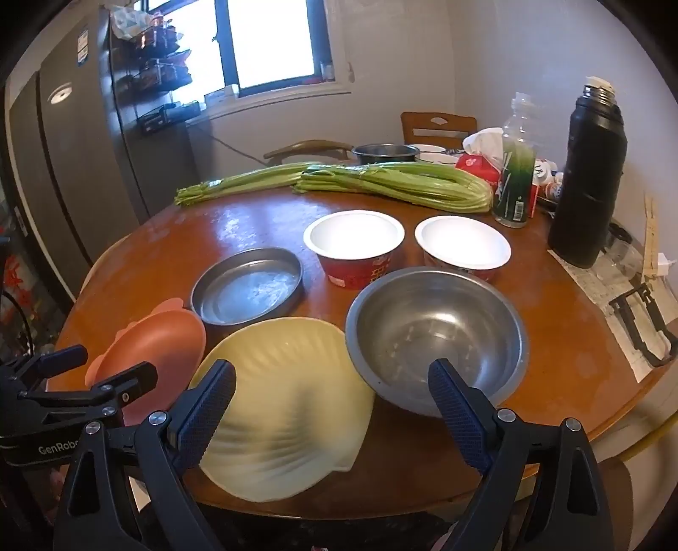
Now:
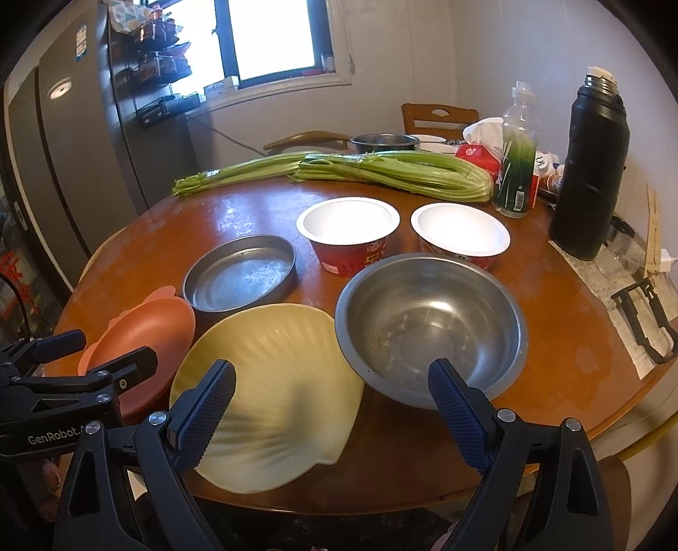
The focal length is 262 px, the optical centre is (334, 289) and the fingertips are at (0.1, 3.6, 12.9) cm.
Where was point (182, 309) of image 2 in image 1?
[190, 321]
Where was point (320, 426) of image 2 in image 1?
[333, 434]
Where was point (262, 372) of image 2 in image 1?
[274, 383]
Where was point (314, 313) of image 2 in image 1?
[324, 327]
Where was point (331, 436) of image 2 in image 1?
[344, 444]
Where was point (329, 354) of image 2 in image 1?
[338, 365]
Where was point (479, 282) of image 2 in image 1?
[482, 294]
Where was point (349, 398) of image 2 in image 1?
[360, 408]
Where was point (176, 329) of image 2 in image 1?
[186, 341]
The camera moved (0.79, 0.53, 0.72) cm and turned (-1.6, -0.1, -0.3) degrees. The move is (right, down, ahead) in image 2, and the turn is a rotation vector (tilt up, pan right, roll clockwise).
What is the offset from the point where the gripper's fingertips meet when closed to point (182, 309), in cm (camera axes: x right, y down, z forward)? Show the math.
Same point in image 1: (190, 321)
Lens distortion: too large to triangulate
Depth ≈ 23.1 cm
Right of the camera ≈ -15.4 cm
Down from the camera ≈ 2.0 cm
From the fingertips = (right, down, depth) - fingertips = (-15.4, 2.0, 23.1) - (0.1, 3.6, 12.9) = (-15.5, -1.6, 10.2) cm
Between the fingers? no
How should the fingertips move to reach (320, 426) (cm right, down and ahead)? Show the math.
Same point in image 1: (333, 434)
Lens distortion: large, but it has little effect on this depth
With the camera's turn undone = (333, 434) rotated by (1.6, 0.1, 0.3) degrees = (333, 425)
Parallax in x = 333 - 320 = 13 px
Pixels from centre = 333 - 334 = -1 px
Depth = (focal length * move right - pixels from centre * move ahead) / parallax = (262 * 0.79 - (-1) * 0.72) / 13 = (206.98 - (-0.72)) / 13 = 207.7 / 13 = 16.0 cm
Right of the camera ≈ -0.9 cm
Down from the camera ≈ 9.3 cm
From the fingertips = (right, down, depth) - fingertips = (-0.9, 9.3, 16.0) - (0.1, 3.6, 12.9) = (-1.0, 5.7, 3.1) cm
Between the fingers? no
